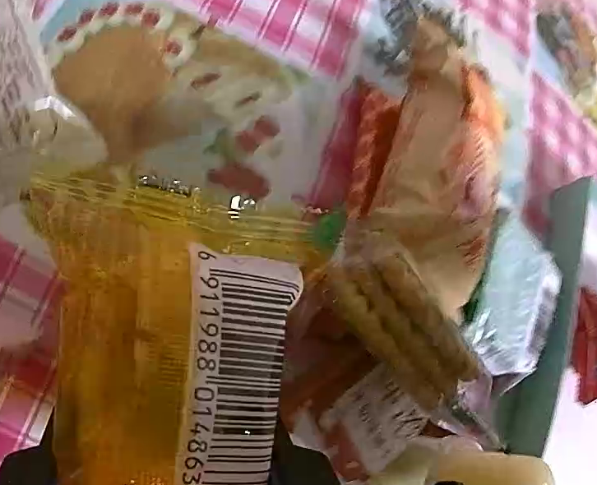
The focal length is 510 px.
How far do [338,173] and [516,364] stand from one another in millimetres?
109

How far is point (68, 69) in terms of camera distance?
0.534 ft

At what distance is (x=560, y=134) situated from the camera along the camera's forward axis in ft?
0.98

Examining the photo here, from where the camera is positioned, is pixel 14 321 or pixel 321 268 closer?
pixel 321 268

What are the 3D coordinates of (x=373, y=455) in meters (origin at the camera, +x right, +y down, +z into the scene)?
(0.027, 0.066, 0.149)

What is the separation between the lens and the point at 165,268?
0.09 meters

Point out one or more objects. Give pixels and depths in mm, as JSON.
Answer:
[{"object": "yellow snack packet", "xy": [162, 413], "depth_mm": 82}]

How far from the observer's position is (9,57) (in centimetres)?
13.6

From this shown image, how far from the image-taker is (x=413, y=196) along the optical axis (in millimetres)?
163

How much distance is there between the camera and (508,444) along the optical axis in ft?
0.69

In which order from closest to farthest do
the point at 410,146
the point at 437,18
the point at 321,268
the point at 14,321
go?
1. the point at 321,268
2. the point at 14,321
3. the point at 410,146
4. the point at 437,18

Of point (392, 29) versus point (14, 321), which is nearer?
point (14, 321)

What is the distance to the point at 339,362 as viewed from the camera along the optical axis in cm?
15.3

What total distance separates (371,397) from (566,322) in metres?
0.12

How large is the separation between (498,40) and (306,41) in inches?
6.06

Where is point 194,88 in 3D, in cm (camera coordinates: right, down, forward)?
(-3.7, -5.9, 18.4)

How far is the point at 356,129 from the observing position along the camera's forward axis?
0.21m

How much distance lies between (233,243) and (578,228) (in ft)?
0.69
